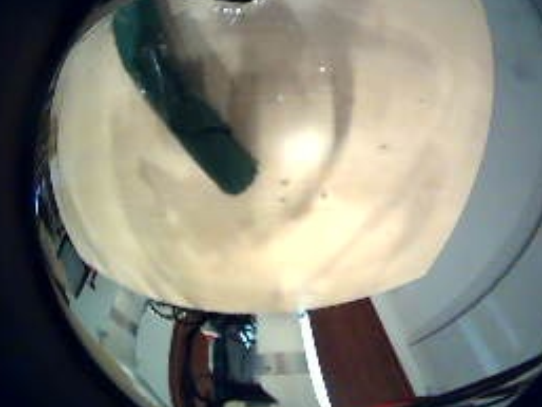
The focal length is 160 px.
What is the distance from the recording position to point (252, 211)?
0.497ft

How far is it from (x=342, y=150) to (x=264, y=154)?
0.063 m

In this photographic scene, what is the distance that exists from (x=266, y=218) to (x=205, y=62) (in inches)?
5.48

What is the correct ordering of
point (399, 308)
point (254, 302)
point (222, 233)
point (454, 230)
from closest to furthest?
point (222, 233) < point (254, 302) < point (454, 230) < point (399, 308)

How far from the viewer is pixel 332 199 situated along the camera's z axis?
5.46 inches

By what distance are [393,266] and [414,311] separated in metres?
1.132

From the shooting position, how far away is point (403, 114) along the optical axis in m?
0.088

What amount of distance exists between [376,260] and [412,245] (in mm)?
67

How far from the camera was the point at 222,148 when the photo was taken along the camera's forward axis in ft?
0.319

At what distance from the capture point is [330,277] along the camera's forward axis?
0.212 metres

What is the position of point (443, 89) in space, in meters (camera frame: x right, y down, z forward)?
(0.157, -0.107, 0.063)

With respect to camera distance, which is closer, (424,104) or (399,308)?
(424,104)

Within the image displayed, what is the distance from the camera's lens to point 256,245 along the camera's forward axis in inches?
6.93

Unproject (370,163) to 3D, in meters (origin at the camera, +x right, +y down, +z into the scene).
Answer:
(0.085, -0.034, 0.116)

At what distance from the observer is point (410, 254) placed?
0.192m

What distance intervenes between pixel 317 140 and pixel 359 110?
0.136 ft

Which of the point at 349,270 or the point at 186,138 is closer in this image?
the point at 186,138

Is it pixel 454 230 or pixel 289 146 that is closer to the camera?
pixel 289 146

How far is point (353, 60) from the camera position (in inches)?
2.90

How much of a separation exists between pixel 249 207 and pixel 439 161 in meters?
0.212

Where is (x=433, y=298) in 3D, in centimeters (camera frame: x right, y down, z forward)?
(90.0, 64.6, 54.7)

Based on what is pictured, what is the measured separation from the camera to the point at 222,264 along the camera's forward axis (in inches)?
7.87

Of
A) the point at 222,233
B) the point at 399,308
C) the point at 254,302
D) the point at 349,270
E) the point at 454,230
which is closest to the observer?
the point at 222,233
